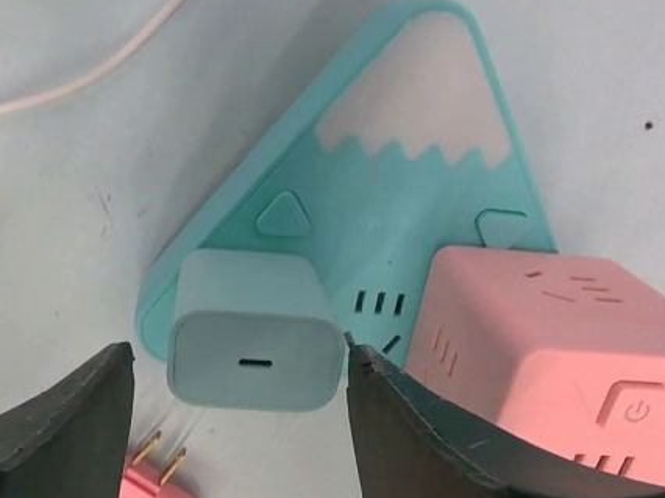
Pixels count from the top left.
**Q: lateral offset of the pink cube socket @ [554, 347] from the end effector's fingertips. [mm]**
70mm to the right, more or less.

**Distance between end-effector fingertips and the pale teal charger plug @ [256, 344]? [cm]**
It measures 1.0cm.

